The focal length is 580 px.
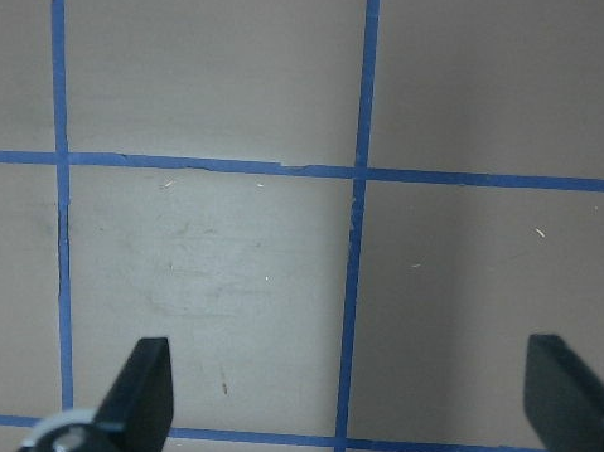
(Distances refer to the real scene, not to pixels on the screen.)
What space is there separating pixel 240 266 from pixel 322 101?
148 millimetres

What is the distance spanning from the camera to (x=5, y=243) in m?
0.477

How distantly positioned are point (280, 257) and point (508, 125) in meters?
0.208

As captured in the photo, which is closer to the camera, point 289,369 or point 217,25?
point 217,25

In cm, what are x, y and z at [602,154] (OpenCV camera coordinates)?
(23.5, -5.6, 45.6)

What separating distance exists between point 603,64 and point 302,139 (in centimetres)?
23.9

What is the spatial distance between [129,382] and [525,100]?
0.411 meters

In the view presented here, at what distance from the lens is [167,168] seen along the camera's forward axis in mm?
463

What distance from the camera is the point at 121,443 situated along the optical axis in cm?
10.5

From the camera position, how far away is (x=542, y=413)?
134mm

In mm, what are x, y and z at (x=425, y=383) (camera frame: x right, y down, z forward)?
(103, 131, 491)

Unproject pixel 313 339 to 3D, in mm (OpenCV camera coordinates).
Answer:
(9, 94, 486)

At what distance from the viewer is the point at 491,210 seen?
464mm

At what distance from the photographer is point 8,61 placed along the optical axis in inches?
17.71

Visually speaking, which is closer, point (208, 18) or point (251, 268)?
point (208, 18)

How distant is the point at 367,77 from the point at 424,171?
8.6 centimetres

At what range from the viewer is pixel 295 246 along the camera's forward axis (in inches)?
18.60

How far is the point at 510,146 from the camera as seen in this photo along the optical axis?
1.494 ft

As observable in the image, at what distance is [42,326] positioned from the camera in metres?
0.489

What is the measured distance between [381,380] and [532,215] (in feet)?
0.599

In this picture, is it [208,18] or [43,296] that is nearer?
[208,18]
